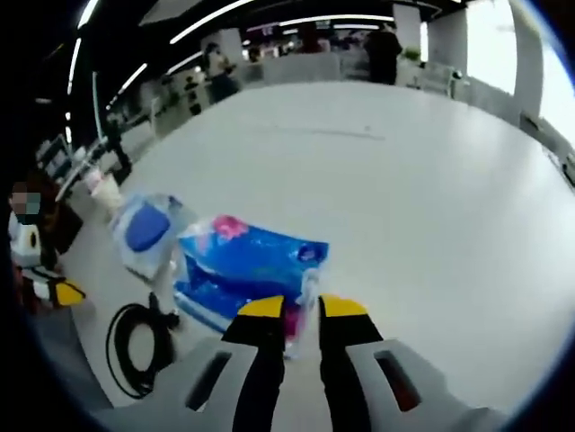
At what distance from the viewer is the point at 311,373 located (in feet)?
0.332

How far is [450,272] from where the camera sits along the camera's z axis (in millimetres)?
129

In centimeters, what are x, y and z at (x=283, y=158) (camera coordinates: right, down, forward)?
(-1.9, -8.2, 29.0)

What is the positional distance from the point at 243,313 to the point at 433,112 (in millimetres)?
635

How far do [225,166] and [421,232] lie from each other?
30.1 cm

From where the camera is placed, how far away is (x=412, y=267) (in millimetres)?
143

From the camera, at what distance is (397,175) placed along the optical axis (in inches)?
8.94

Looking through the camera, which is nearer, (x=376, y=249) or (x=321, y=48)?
(x=376, y=249)

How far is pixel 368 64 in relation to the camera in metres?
1.881

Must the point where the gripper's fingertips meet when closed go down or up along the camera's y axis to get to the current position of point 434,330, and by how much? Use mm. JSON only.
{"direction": "down", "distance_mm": 40}

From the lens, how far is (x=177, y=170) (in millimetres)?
341

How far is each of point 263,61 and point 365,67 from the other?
75.11 inches

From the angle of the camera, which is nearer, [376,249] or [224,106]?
[376,249]

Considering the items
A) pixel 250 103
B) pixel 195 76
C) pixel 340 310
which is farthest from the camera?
pixel 195 76

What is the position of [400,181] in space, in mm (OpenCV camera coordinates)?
(135, -39, 219)

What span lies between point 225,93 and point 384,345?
3738 millimetres

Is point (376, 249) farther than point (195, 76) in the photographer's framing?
No

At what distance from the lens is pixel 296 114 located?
0.429 metres

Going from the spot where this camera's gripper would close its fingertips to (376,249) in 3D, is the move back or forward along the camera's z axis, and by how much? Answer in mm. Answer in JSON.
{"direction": "forward", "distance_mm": 35}

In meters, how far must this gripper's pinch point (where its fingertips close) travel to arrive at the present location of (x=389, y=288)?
0.067

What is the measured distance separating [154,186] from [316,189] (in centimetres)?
33.4

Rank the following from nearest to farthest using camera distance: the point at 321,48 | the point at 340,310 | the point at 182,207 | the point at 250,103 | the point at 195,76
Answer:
the point at 340,310, the point at 182,207, the point at 250,103, the point at 321,48, the point at 195,76

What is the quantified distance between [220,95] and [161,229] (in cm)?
355.7

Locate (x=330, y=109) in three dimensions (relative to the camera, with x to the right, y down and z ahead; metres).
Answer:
(0.087, -0.260, 0.431)

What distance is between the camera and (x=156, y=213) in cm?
23.4

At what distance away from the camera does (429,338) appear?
0.318 feet

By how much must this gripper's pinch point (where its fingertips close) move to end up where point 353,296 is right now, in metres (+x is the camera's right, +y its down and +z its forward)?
(0.035, 0.013, 0.011)
